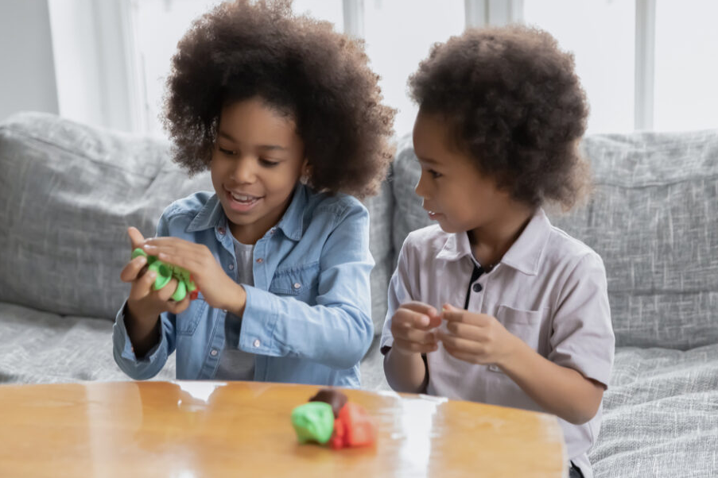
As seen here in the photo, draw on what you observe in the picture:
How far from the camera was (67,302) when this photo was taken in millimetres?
2269

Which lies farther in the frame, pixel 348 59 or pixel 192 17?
pixel 192 17

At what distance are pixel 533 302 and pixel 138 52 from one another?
82.4 inches

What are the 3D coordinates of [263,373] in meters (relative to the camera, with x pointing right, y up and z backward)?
(-0.16, -0.22, -1.43)

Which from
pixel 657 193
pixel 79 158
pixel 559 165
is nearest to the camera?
pixel 559 165

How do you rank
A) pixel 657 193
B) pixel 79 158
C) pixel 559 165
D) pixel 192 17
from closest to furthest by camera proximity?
1. pixel 559 165
2. pixel 657 193
3. pixel 79 158
4. pixel 192 17

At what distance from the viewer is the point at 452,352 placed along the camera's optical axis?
1086 mm

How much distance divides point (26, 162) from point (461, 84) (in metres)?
1.45

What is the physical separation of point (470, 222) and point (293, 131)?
34 centimetres

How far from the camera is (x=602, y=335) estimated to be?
1230 millimetres

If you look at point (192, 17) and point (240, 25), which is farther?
point (192, 17)

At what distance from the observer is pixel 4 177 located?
2.31 meters

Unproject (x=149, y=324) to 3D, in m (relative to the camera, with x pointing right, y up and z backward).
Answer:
(-0.32, -0.13, -1.33)

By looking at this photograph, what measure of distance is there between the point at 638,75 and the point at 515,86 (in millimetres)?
1501

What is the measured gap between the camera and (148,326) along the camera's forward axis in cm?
134

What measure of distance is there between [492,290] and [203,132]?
1.97 feet

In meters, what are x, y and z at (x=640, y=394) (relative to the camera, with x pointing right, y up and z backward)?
(0.56, -0.31, -1.72)

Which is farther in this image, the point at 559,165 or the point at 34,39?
the point at 34,39

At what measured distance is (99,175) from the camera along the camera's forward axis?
2285mm

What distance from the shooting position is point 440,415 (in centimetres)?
94

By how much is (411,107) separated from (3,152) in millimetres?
1248

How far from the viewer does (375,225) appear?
213cm

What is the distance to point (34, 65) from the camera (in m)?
2.72
